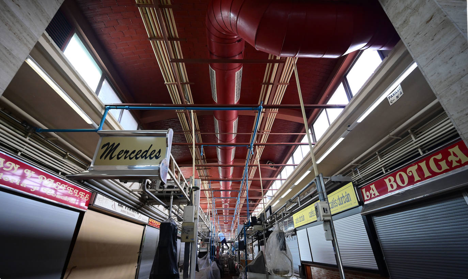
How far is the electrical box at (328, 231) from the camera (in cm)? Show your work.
Edge pixels: (325, 220), (329, 240)
Physical size ≈ 23.9 cm
Size in the image = √((329 - 325)² + (240 - 220)²) = 20 px
Focal length ≈ 190 px
Depth = focal length · physical size / size in the image = 190 · 23.9 / 20 = 227.1 cm
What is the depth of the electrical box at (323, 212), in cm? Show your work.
Edge pixels: (323, 201), (323, 221)
Physical size ≈ 24.7 cm
Size in the image = 221 - 201 = 20 px
Depth = focal length · physical size / size in the image = 190 · 24.7 / 20 = 234.7 cm
